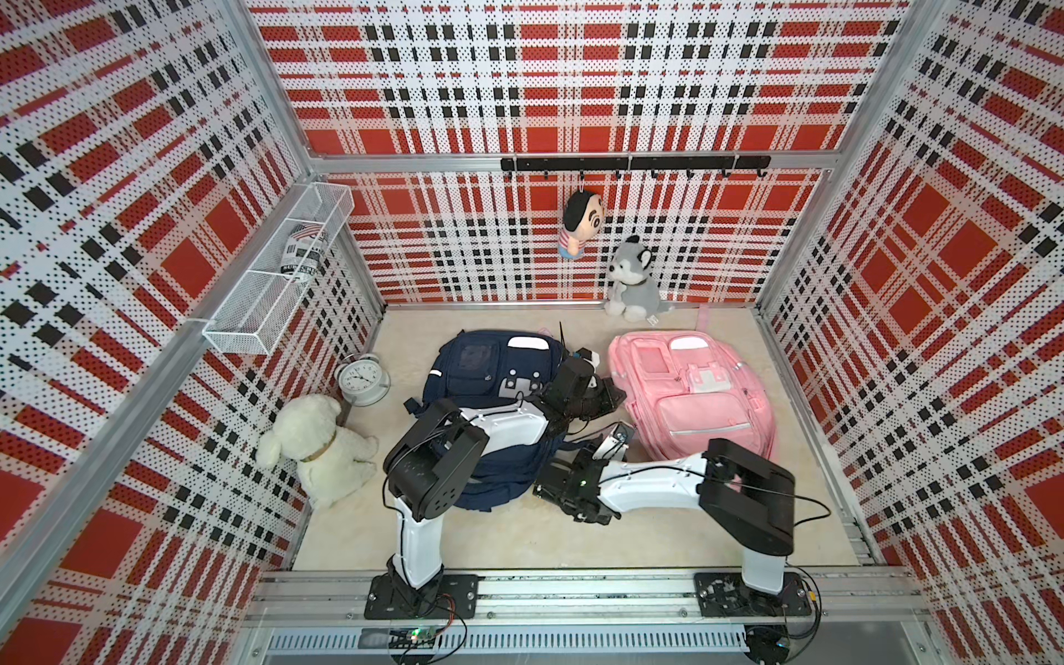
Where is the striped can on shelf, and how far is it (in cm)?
(305, 247), 76.3 cm
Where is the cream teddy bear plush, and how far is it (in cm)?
(332, 463), 81.4 cm
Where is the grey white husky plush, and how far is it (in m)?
(632, 287), 1.115 m
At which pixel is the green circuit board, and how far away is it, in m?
(422, 635), 0.705 m
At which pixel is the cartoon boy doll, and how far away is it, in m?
(583, 211), 0.921 m
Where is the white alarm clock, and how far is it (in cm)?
(364, 382), 101.2 cm
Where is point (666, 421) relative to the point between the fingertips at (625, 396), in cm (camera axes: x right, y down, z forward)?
8.7, 5.2, -1.7
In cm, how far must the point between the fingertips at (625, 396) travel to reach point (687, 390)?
17.2
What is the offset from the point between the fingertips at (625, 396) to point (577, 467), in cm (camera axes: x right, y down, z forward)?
-11.3, 12.5, -10.8
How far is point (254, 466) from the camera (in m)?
0.761
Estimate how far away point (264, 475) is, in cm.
78.5
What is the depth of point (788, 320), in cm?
116.2
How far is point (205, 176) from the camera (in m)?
0.663
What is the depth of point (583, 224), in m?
0.929
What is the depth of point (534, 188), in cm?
99.0
